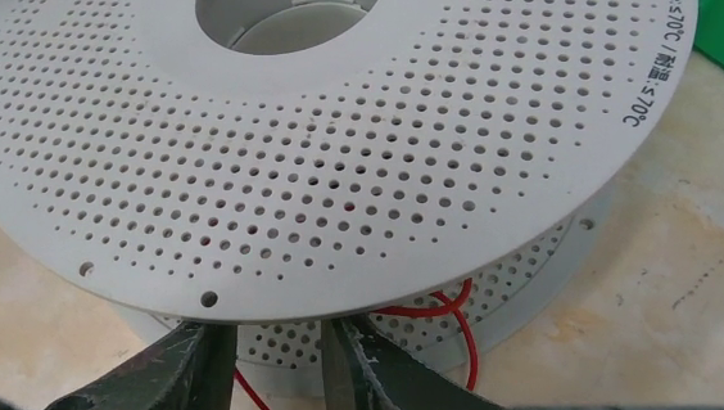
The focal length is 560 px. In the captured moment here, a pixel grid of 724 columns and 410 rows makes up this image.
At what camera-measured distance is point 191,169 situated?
123mm

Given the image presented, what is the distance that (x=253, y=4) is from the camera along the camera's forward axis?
0.613 feet

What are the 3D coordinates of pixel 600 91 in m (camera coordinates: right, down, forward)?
(0.049, -0.023, 0.122)

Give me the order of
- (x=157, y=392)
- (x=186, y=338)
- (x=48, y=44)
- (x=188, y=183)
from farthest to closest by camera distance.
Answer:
(x=48, y=44) > (x=188, y=183) > (x=186, y=338) > (x=157, y=392)

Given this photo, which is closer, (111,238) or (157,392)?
(157,392)

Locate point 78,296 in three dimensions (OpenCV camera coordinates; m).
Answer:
(-0.099, 0.032, 0.183)

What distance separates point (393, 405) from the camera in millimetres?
72

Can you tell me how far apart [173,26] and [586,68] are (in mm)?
105

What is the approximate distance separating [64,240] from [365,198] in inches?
2.63

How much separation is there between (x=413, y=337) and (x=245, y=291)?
73mm

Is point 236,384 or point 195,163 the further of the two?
point 236,384

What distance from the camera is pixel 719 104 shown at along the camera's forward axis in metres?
0.20

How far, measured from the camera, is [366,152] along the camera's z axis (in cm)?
12.1

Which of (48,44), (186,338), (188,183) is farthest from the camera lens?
(48,44)

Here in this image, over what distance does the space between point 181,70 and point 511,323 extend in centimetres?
11.6

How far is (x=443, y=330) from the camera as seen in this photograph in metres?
0.17

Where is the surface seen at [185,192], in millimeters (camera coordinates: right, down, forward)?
(-39, -3, 120)

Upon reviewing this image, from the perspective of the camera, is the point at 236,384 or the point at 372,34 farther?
the point at 236,384

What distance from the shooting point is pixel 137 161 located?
0.411 ft

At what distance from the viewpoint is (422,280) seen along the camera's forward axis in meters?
0.10

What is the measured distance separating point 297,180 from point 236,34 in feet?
0.30

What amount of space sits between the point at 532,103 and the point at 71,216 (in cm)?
10.4

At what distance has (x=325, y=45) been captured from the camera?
141 mm
